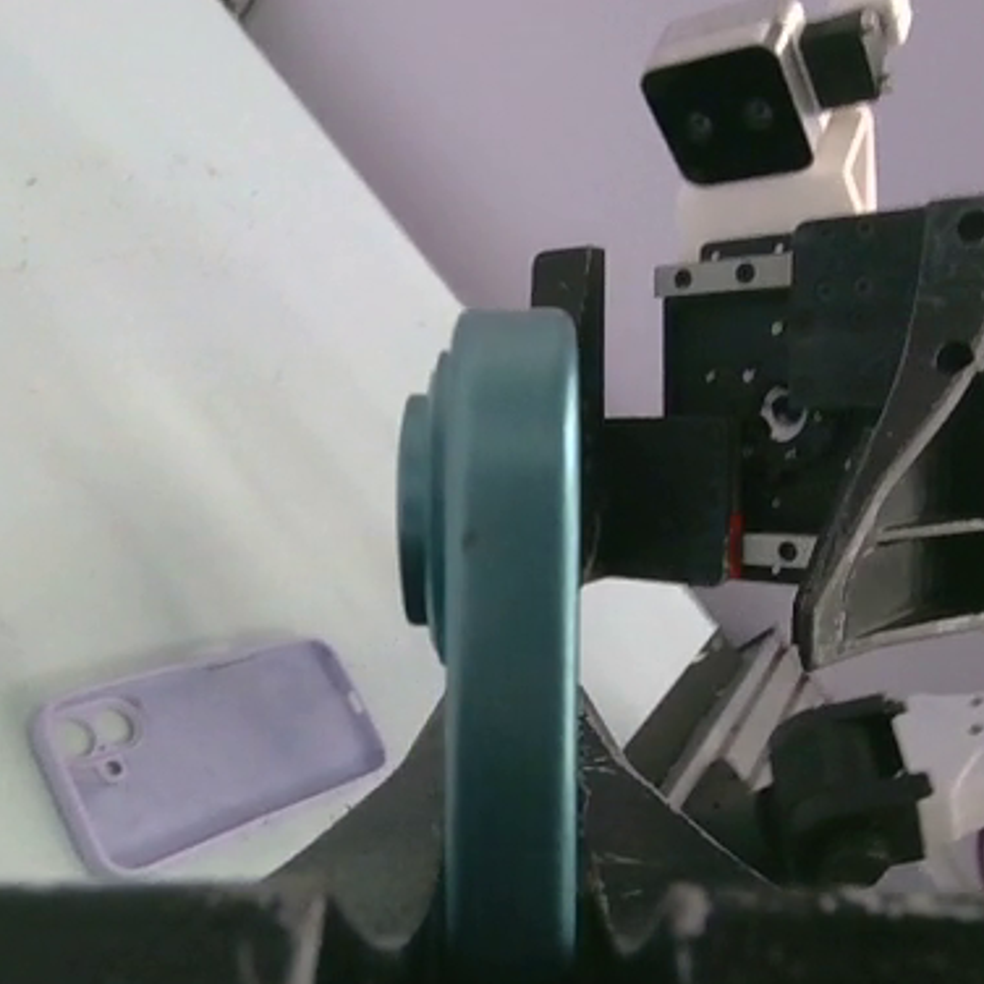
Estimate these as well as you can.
1. Does the lilac case at (163, 760) stretch wider than 4.1cm?
Yes.
